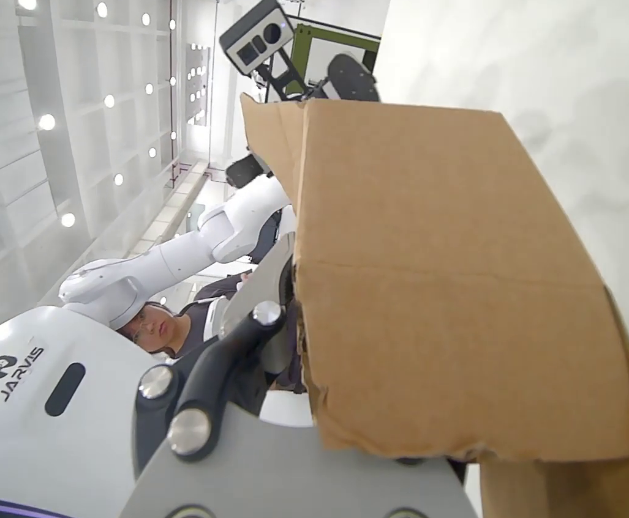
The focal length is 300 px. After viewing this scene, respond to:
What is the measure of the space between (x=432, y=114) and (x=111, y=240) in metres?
6.787

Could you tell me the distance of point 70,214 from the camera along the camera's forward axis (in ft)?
15.472

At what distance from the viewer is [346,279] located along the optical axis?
6.8 cm

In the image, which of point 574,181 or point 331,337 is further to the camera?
point 574,181

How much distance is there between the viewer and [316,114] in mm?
102

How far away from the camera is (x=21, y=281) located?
3952 millimetres

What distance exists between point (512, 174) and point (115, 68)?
7139 mm

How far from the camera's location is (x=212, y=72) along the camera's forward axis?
19.791ft

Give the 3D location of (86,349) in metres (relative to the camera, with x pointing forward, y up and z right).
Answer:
(0.409, -0.129, -0.325)

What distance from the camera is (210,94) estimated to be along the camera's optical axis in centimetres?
618.1

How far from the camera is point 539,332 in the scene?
0.209 feet

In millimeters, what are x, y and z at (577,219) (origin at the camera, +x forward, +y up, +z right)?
(195, 27, 186)

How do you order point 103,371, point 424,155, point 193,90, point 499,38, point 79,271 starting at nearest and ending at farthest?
point 424,155 → point 499,38 → point 103,371 → point 79,271 → point 193,90

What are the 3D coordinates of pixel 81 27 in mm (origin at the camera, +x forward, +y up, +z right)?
(3967, 3692, -3752)

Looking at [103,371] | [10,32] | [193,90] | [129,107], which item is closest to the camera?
[103,371]

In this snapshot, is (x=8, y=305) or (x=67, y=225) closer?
(x=8, y=305)

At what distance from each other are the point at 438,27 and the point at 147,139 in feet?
24.795

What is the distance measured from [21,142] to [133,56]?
2.994 m

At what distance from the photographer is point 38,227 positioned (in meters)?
4.157

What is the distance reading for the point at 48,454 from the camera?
32.1cm

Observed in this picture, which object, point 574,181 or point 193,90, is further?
point 193,90

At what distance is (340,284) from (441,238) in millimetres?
30

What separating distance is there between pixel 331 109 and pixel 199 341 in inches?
38.84
